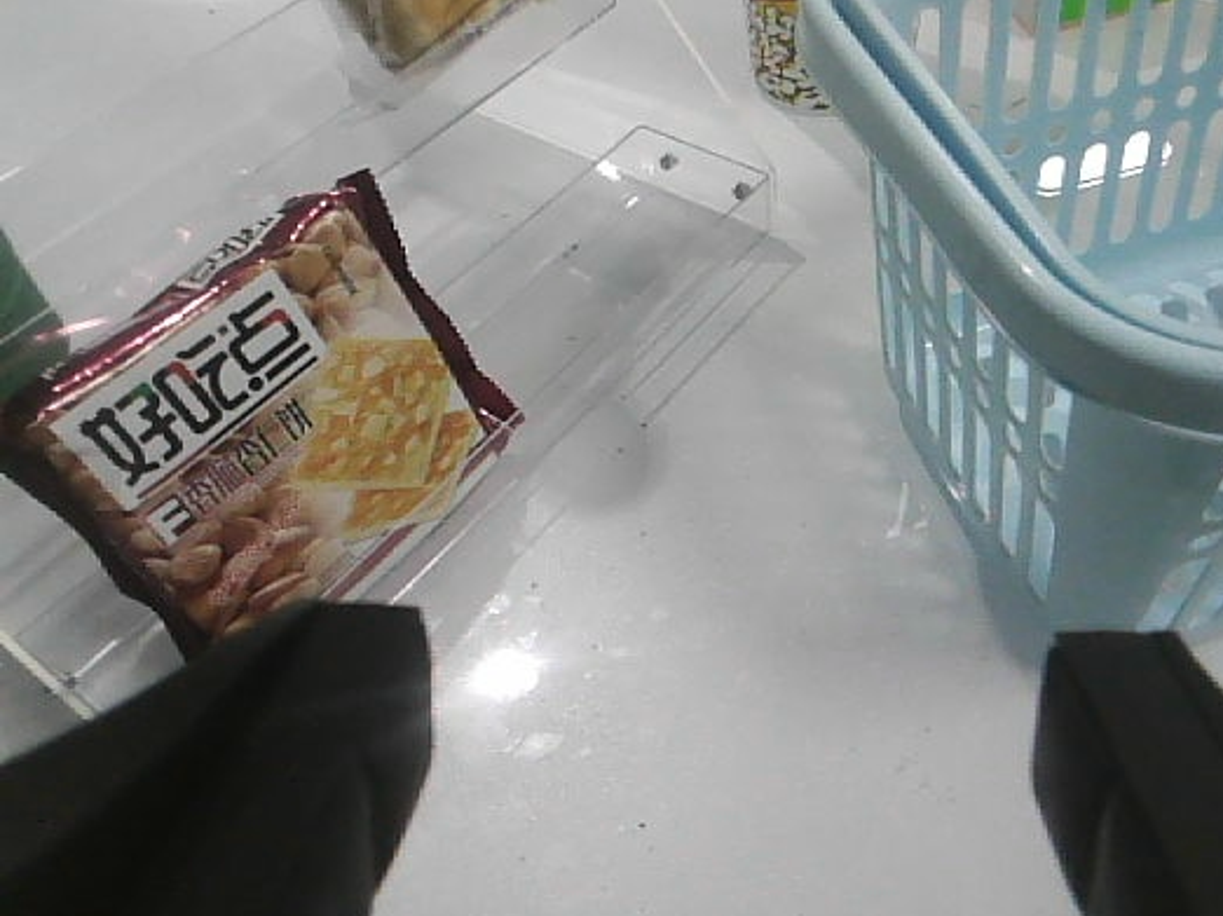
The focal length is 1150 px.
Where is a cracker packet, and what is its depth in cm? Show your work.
Pixel: (289, 413)
Edge pixels: (96, 553), (436, 308)
Size in pixels = sqrt((436 - 96)**2 + (553 - 308)**2) = 419 px
Actual size ~ 13.7 cm
Depth = focal length * actual size / size in pixels = 1150 * 13.7 / 419 = 37.6 cm
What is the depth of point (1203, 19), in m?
0.44
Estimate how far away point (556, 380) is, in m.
0.50
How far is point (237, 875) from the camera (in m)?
0.07
